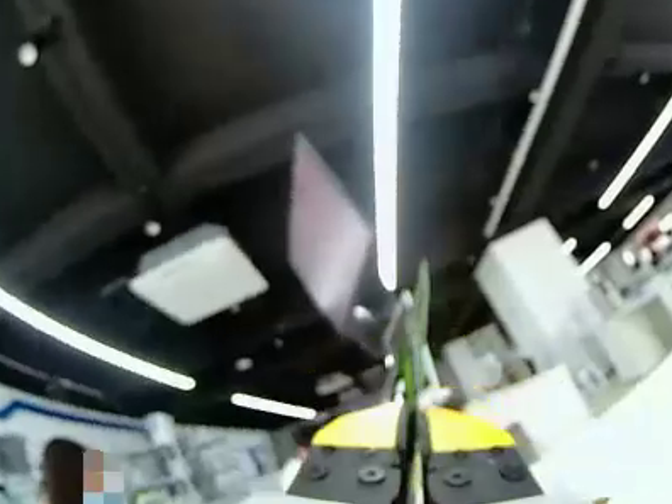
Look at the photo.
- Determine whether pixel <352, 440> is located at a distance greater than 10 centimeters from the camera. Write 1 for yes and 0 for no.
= 0
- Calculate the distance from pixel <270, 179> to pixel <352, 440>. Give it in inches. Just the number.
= 103.4
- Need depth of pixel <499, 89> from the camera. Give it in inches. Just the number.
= 95.5
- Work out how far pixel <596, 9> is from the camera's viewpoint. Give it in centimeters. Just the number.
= 173.0
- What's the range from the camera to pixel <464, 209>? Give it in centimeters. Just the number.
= 376.8
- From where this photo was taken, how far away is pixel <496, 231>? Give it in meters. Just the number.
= 4.207
